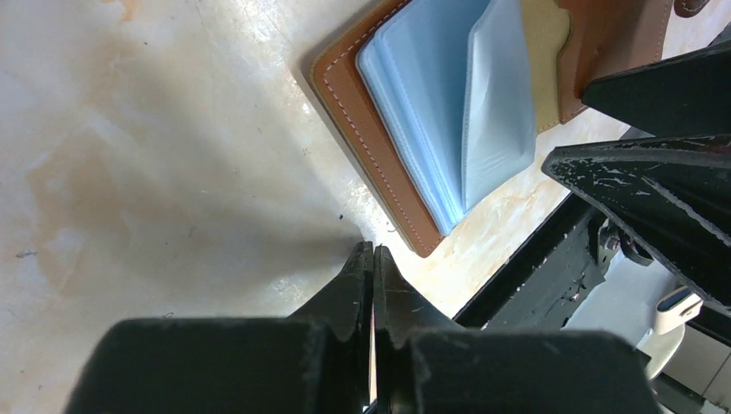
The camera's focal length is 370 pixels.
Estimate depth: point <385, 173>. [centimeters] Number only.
13.6
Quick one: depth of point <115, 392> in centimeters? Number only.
2.9
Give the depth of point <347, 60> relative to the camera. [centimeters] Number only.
11.0
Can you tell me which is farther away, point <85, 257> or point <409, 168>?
point <409, 168>
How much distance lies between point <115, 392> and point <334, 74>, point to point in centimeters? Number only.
9.8
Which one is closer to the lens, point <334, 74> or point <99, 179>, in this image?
point <99, 179>
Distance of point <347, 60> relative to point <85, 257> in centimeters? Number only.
8.8
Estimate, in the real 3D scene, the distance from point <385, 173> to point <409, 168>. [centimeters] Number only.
0.9
